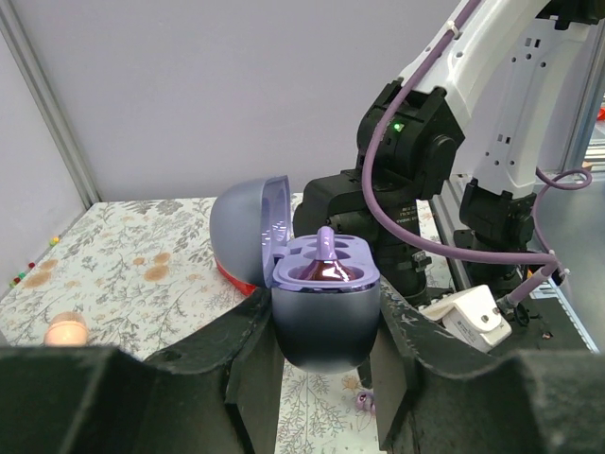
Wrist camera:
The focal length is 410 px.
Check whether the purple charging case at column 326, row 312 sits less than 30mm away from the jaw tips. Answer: No.
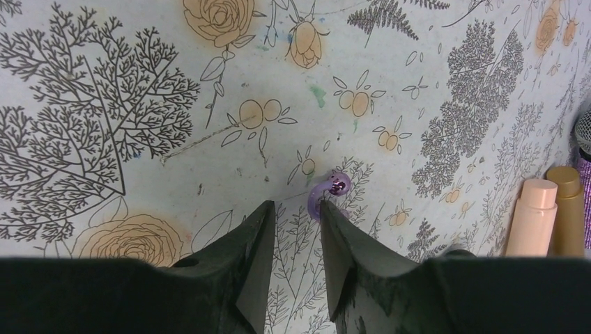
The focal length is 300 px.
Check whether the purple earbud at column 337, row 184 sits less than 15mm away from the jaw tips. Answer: No.
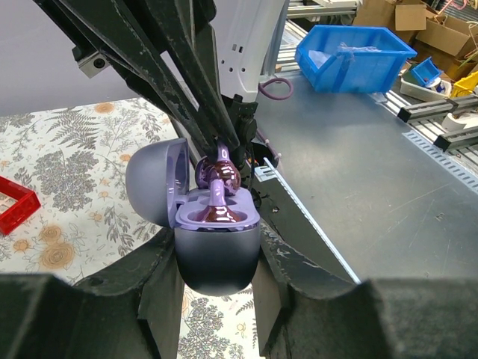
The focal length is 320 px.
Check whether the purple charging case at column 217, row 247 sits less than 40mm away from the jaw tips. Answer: No.
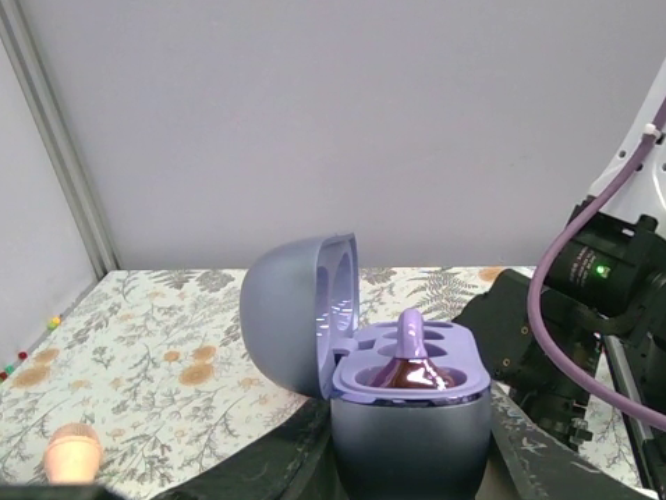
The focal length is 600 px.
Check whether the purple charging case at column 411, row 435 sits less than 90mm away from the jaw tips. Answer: Yes.
